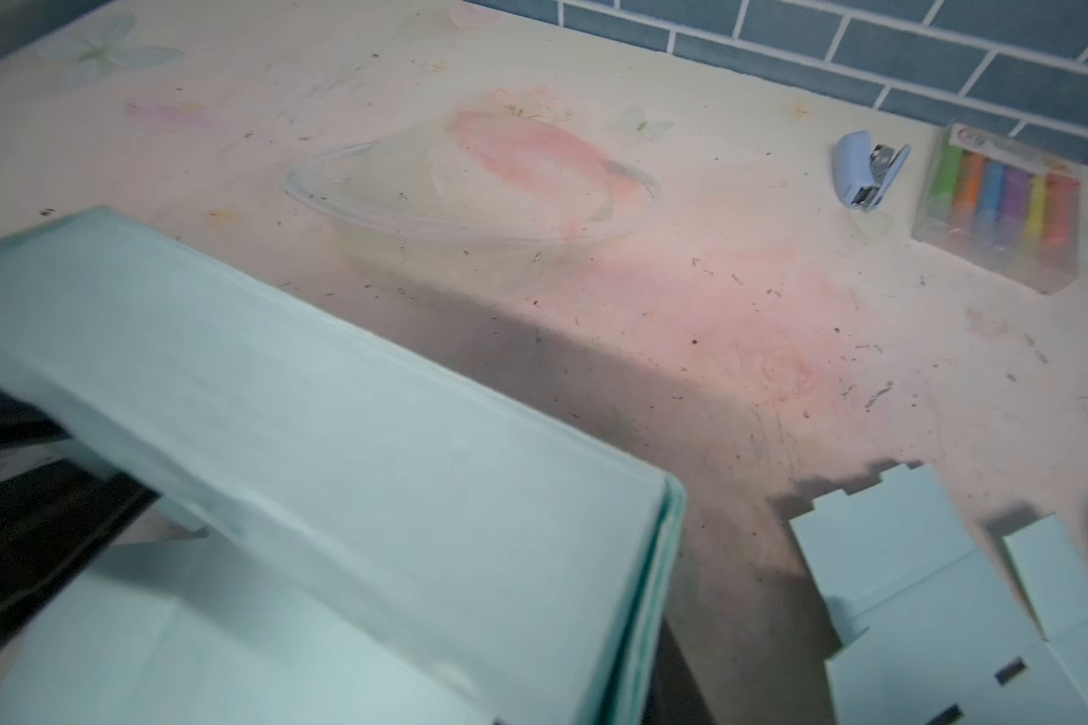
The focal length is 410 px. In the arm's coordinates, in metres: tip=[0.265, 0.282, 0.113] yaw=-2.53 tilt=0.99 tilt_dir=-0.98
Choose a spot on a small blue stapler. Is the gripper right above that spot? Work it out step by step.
Small blue stapler: at (865, 166)
Spot straight below the gripper: (586, 628)
Gap right in the picture ≈ 0.209 m
Gap up in the picture ≈ 0.283 m
Picture right, in the arm's axes = (cos(yaw), sin(yaw)) = (cos(-2.53), sin(-2.53)) = (-0.819, -0.574)
Picture up, in the arm's axes = (-sin(yaw), cos(yaw)) = (0.574, -0.819)
Move = gap right × picture right + gap up × picture up = 0.209 × (-0.819, -0.574) + 0.283 × (0.574, -0.819) = (-0.009, -0.352) m
Target = tip + move = (0.265, 0.282) + (-0.009, -0.352) = (0.256, -0.070) m
Distance to move = √((-0.009)² + (-0.352)²) = 0.352 m
Lined up (within 0.02 m)? 0.352 ≥ 0.02, so no
